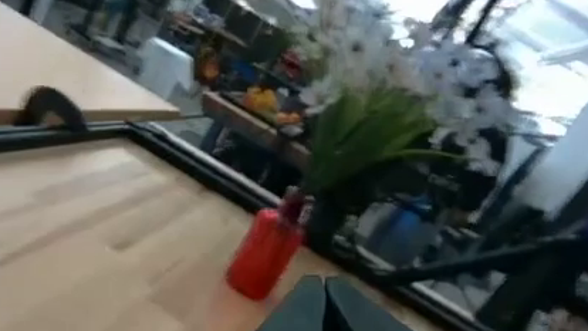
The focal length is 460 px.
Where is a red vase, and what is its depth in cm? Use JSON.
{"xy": [271, 242], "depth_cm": 50.2}
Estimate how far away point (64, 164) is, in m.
0.557
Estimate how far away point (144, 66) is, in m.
4.954
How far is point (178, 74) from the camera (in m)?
4.932
